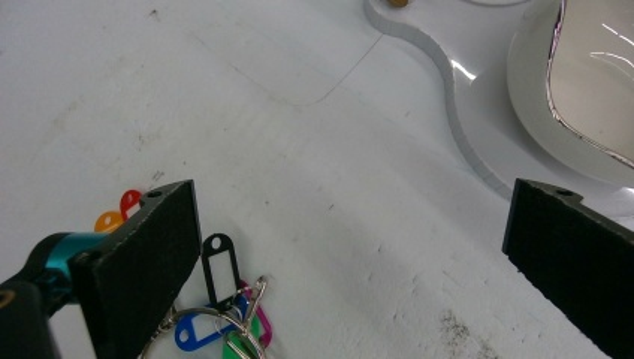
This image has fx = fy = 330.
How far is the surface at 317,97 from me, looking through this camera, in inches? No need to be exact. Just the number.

10

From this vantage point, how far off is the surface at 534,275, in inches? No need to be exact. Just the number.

3

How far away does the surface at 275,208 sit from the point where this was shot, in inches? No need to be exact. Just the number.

9

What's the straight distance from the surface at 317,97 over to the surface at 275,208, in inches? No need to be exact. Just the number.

3

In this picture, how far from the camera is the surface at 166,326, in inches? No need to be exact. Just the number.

8

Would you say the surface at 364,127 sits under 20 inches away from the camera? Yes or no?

yes

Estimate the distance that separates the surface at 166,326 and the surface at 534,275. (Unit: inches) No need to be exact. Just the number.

8

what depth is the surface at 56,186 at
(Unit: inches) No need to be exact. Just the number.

9

